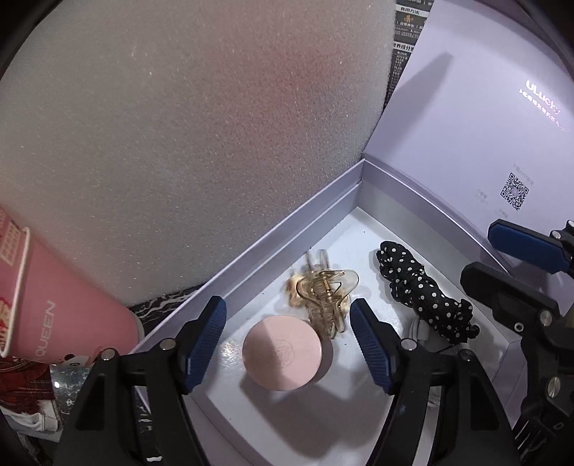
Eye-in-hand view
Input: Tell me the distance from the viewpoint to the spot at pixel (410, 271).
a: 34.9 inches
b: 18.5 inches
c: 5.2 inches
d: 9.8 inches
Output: c
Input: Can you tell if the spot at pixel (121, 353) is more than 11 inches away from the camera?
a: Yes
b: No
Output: b
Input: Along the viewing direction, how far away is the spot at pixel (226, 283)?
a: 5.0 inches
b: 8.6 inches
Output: a
